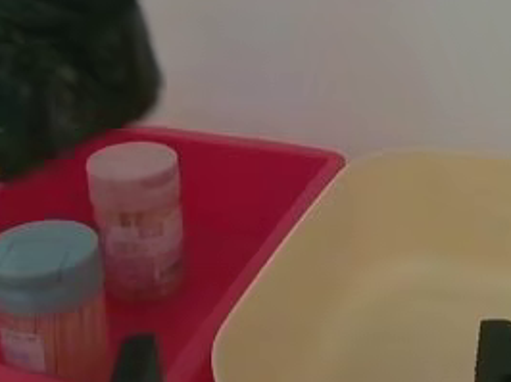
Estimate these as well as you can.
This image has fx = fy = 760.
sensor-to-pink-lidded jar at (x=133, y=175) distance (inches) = 15.6
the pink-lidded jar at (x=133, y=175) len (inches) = 3.4
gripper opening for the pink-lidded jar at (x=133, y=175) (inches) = 1.8
